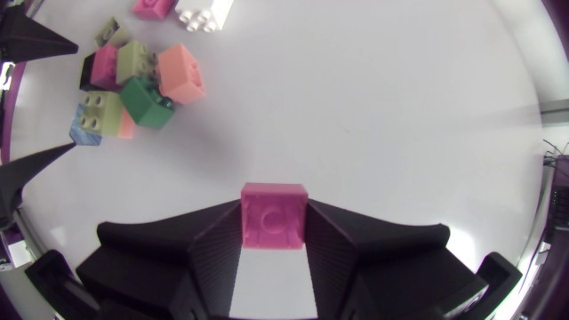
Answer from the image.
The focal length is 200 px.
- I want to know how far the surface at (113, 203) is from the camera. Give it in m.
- Somewhere near 0.138 m.
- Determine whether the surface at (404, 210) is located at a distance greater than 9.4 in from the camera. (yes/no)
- No
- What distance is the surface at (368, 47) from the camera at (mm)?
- About 140 mm.
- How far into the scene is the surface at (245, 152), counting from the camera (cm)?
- 13.9 cm or so.
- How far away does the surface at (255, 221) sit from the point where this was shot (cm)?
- Estimated at 8.8 cm.
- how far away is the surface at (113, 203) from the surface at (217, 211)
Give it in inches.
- Approximately 5.8 in.
